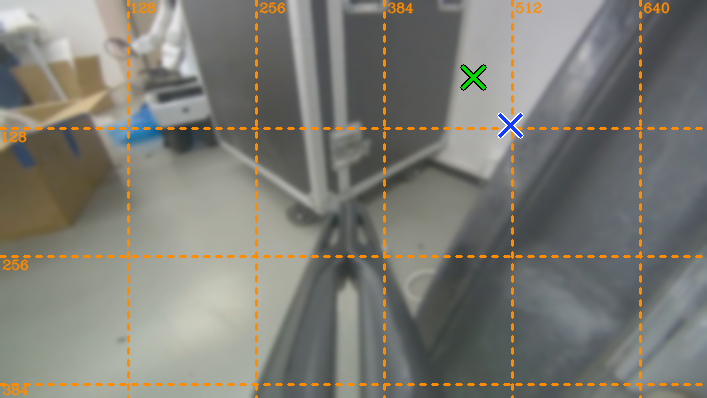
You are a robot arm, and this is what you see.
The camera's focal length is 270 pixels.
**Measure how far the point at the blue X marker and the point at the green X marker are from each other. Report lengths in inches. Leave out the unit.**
9.2

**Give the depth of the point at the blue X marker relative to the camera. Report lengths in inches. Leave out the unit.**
39.3

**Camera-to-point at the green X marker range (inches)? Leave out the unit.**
40.7

